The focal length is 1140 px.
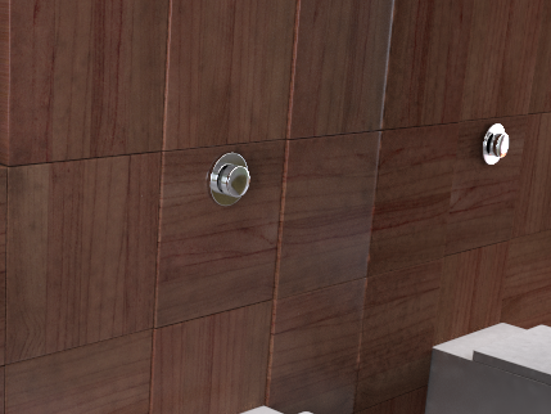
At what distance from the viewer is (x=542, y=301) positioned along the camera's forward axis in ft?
7.16

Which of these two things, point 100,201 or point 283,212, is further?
point 283,212

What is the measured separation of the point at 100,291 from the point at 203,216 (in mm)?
252

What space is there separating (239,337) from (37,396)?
476 mm

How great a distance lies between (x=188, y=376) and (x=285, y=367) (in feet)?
0.91

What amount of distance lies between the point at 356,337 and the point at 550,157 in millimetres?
601

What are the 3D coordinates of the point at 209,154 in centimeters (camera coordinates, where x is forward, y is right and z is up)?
(203, -12, 9)

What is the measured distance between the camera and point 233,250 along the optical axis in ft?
6.97

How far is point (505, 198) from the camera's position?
221 centimetres

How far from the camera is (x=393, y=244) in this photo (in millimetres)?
2402

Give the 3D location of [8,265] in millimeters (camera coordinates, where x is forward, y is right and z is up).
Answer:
(1746, -412, -90)

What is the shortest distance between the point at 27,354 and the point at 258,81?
0.65 m

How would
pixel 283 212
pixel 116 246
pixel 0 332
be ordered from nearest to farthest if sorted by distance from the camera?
pixel 0 332, pixel 116 246, pixel 283 212

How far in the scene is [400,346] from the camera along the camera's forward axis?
2.42m

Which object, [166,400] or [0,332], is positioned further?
[166,400]

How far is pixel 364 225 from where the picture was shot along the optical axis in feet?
7.91

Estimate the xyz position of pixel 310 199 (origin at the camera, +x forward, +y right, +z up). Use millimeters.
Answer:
(2257, 68, 13)

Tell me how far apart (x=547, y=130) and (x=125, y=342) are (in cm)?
87

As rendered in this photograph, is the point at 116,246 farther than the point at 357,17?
No

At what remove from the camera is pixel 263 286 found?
7.26 feet

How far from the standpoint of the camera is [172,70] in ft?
6.31

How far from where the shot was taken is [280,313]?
2.26 meters

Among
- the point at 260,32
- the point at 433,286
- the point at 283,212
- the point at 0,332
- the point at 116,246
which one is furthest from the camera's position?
the point at 433,286
